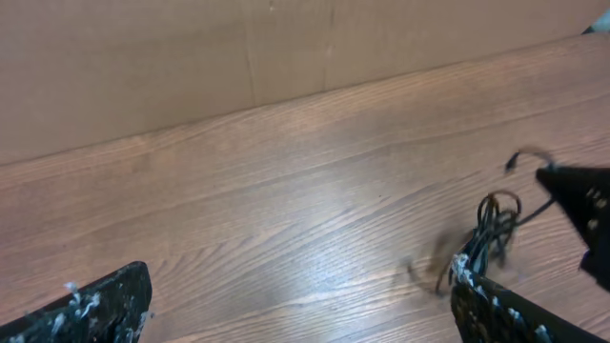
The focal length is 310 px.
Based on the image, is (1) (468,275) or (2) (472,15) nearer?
(1) (468,275)

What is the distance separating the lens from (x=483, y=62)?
2.340ft

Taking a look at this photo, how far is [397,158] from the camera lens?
1.985ft

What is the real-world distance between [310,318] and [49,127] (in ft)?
1.786

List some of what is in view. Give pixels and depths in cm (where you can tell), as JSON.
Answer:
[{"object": "cables", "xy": [491, 229]}, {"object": "cardboard wall", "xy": [192, 67], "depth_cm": 50.4}]

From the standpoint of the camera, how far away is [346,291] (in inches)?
19.85

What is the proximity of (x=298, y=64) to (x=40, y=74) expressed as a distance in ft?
1.291

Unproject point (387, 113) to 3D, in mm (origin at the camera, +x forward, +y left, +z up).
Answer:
(646, -169, 122)

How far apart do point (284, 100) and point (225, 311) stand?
41.4 cm

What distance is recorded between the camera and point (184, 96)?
557 millimetres

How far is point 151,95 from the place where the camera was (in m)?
0.532

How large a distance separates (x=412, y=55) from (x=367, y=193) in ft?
1.022

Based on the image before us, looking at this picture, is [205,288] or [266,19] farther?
[205,288]

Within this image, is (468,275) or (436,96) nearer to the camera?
(468,275)

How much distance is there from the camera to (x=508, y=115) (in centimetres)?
65.4

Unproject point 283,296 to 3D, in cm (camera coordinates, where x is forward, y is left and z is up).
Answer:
(49.8, 3.7, -20.1)

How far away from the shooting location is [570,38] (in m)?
0.755

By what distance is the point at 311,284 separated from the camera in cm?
50.7
